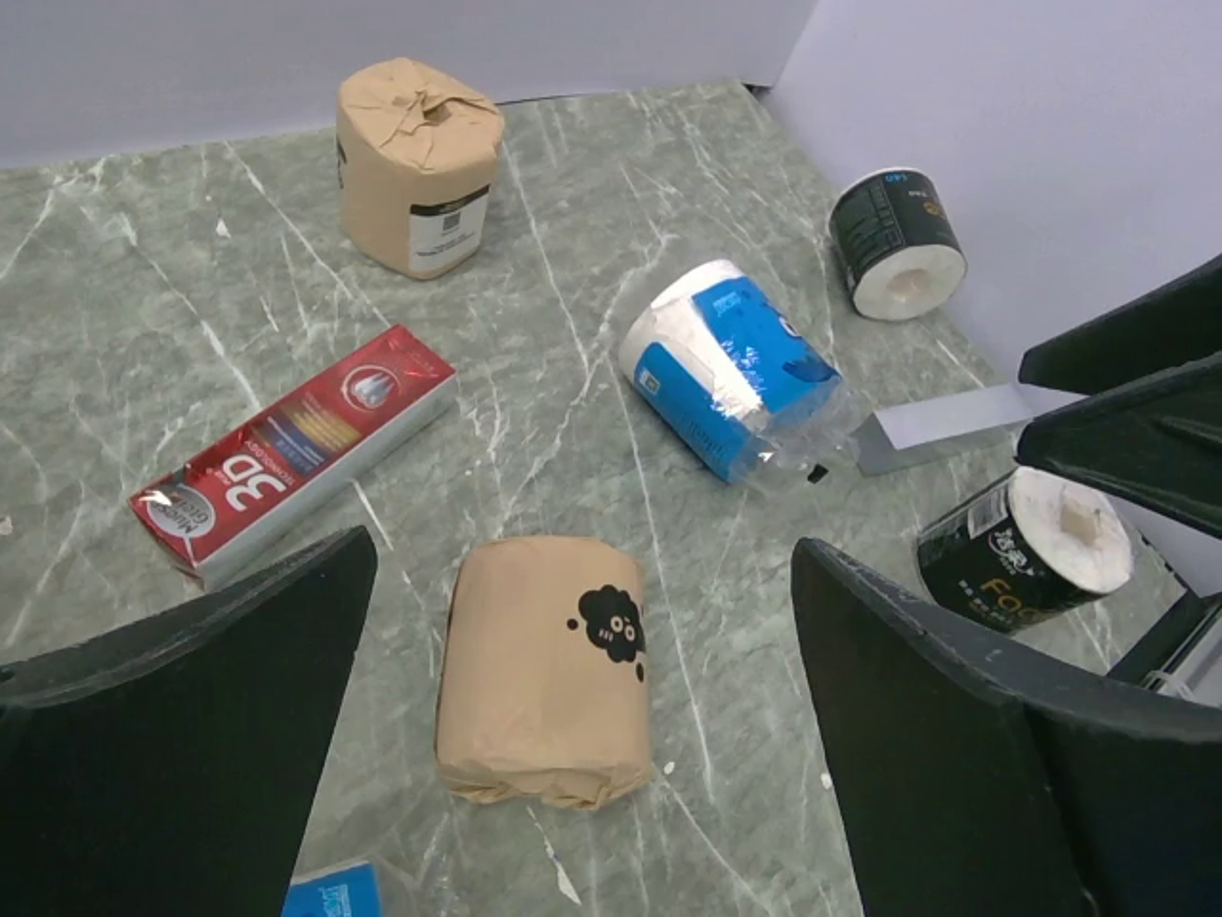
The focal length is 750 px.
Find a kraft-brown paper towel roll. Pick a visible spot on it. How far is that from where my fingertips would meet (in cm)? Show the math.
Where the fingertips would meet: at (578, 552), depth ≈ 14.9 cm
Kraft-brown paper towel roll: at (545, 677), depth ≈ 35.1 cm
Ahead = object depth - fingertip depth = 35.1 - 14.9 = 20.2 cm
Right of the fingertips ≈ -2.4 cm
Down from the fingertips ≈ 8.3 cm
Total distance = sqrt(ahead^2 + right^2 + down^2) = sqrt(20.2^2 + (-2.4)^2 + 8.3^2) = 22.0 cm
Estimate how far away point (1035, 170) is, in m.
0.688
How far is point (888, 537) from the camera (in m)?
0.587
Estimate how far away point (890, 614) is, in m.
0.102
